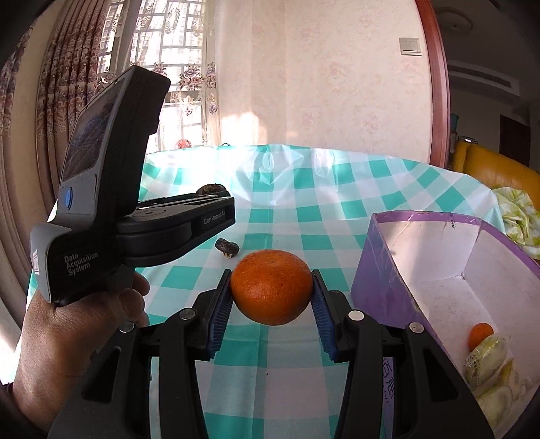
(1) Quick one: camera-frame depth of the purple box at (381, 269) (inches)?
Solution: approximately 6.5 in
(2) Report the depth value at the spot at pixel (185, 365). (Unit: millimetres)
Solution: approximately 48 mm
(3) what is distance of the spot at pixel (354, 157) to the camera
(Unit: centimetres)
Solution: approximately 52.6 cm
